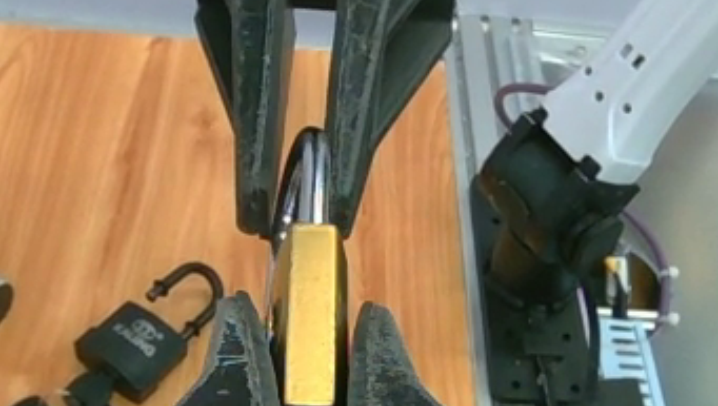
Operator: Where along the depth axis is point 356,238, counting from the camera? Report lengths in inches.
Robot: Roughly 26.8 inches
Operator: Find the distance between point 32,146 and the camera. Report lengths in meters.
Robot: Roughly 0.700 meters
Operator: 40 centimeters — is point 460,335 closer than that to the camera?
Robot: No
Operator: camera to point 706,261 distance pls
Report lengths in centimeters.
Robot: Roughly 70.8 centimeters
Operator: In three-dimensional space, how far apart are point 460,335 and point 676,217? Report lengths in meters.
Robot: Roughly 0.223 meters
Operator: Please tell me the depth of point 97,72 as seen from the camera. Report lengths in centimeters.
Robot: Roughly 76.4 centimeters
